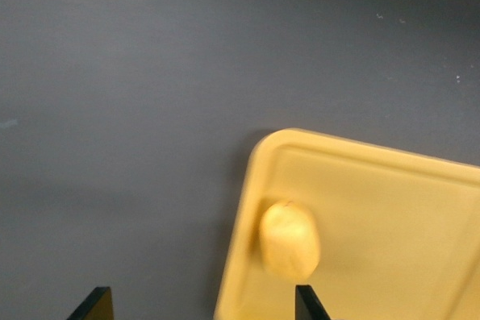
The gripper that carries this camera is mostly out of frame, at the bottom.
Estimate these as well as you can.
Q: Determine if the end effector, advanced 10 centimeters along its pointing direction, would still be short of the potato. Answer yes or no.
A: yes
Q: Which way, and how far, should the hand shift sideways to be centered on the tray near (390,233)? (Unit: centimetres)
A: That's 20.7 centimeters right.
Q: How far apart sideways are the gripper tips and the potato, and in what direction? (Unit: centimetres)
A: 7.9 centimeters right, more or less.
